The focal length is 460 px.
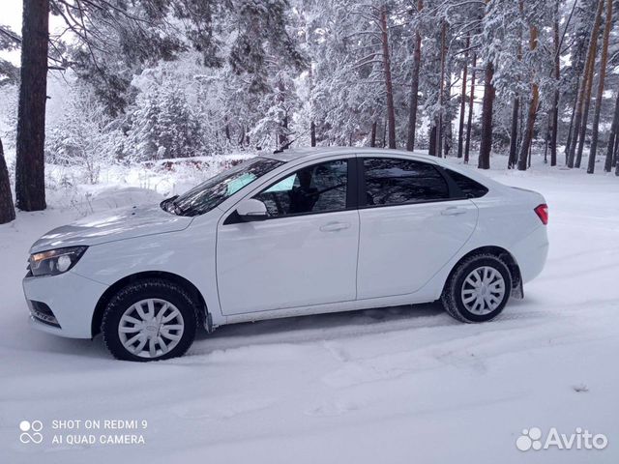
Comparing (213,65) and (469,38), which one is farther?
(469,38)

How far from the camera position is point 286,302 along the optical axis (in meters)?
3.91

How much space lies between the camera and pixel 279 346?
3893mm

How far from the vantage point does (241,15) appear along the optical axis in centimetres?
841

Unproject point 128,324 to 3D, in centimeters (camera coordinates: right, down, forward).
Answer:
(-142, 72, 358)

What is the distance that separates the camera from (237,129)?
1494 inches

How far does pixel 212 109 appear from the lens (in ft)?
101

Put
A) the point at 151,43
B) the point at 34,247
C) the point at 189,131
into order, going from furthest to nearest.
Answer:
the point at 189,131 > the point at 151,43 > the point at 34,247

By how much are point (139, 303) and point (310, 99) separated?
25.5 meters

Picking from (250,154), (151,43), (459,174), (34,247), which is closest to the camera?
(34,247)

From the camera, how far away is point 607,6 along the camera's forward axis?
71.0 feet

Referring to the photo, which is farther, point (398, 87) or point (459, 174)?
point (398, 87)

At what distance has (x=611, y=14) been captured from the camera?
22609 mm

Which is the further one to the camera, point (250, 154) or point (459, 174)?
point (250, 154)

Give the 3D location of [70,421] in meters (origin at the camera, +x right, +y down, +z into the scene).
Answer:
(-1.51, 1.20, 2.88)

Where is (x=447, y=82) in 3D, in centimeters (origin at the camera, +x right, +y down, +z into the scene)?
(891, -966, 2952)

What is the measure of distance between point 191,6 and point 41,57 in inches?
121

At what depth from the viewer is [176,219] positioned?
3.78m

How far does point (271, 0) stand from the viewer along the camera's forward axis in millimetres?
8500

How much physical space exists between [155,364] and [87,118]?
55.4ft

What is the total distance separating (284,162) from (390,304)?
1.63m

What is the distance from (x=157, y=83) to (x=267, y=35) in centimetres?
2030

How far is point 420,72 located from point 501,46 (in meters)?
9.29
